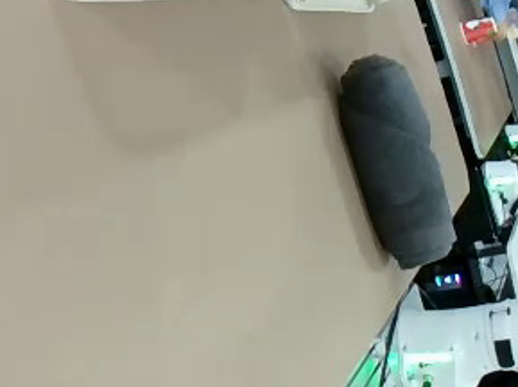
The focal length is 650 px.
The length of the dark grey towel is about 21.0 centimetres.
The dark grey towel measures 7.6 centimetres across.
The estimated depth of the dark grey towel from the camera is 60.3 centimetres.
